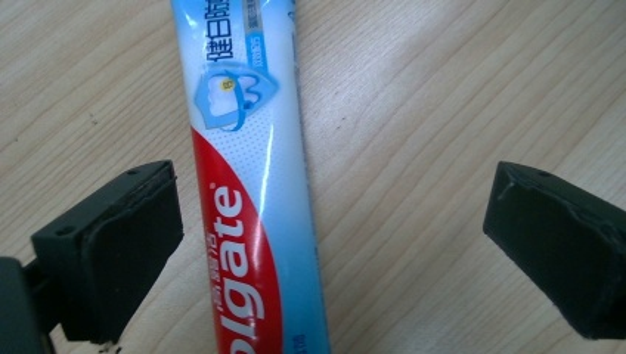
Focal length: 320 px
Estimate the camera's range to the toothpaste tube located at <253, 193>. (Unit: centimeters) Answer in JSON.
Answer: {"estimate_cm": 10.7}
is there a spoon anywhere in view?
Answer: no, there's no spoon
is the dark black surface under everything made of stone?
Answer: it's not black, it's light wood-grain
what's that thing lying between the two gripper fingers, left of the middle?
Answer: it's a tube of colgate toothpaste.
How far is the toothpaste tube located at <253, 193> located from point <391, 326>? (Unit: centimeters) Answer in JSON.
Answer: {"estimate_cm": 7.7}
